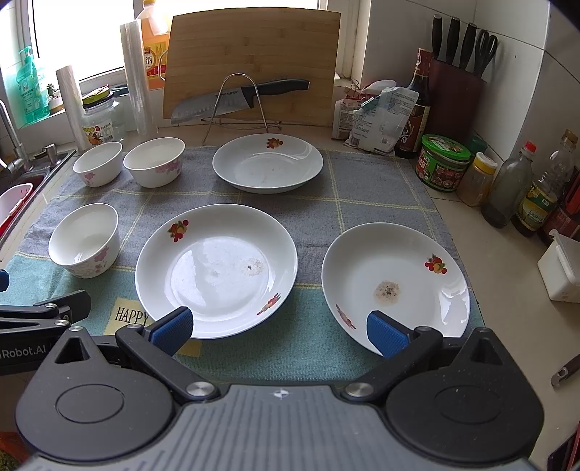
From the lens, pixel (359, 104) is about 51.1 centimetres away.
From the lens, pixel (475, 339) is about 6.9 centimetres away.
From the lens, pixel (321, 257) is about 33.4 centimetres away.
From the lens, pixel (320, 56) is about 42.1 centimetres away.
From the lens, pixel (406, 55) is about 44.0 centimetres away.
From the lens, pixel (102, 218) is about 31.7 centimetres away.
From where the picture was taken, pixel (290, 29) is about 40.0 centimetres away.
